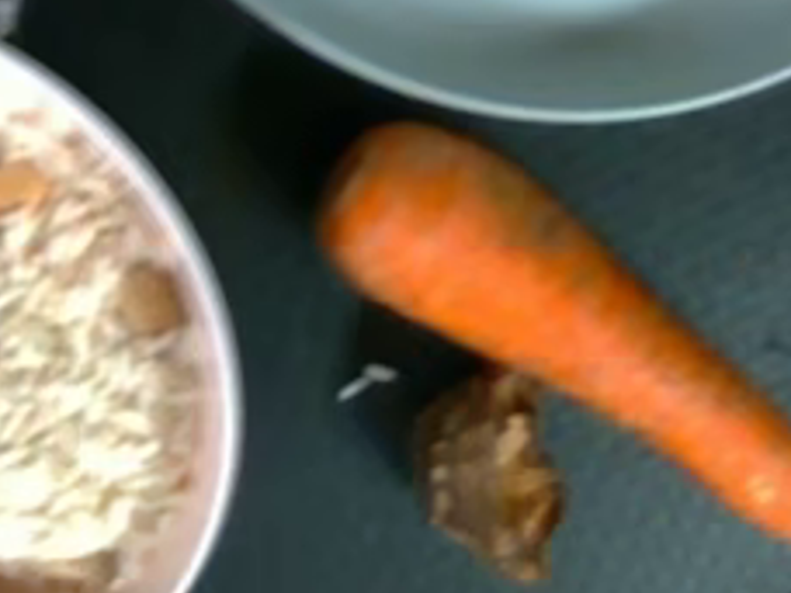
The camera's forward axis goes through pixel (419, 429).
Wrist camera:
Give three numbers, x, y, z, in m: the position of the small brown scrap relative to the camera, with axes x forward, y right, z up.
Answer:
0.216, 0.014, -0.008
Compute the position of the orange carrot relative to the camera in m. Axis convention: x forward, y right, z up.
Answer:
0.197, 0.027, 0.018
